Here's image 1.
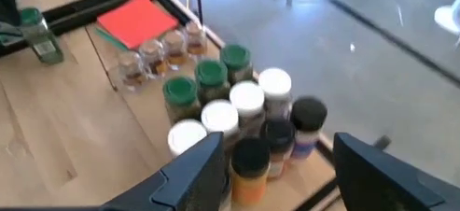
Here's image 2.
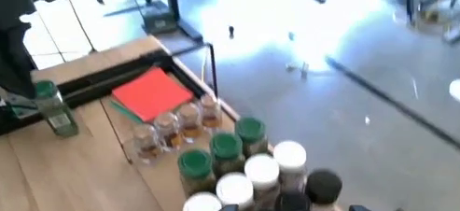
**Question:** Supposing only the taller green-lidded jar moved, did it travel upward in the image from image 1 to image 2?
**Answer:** no

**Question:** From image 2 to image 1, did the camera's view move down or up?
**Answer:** down

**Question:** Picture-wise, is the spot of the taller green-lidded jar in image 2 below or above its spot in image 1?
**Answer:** below

